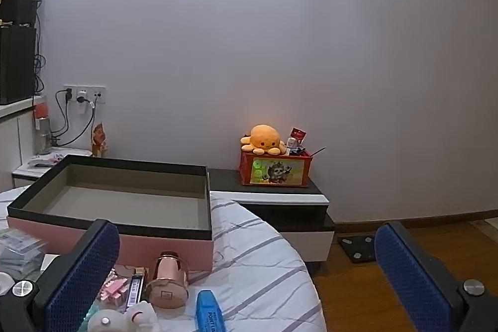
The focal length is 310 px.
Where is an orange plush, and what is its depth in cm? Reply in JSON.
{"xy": [263, 140], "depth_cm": 140.3}
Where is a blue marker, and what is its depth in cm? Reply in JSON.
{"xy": [207, 310], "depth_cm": 27.0}
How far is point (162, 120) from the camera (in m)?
1.518
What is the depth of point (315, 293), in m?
0.336
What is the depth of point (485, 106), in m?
1.784
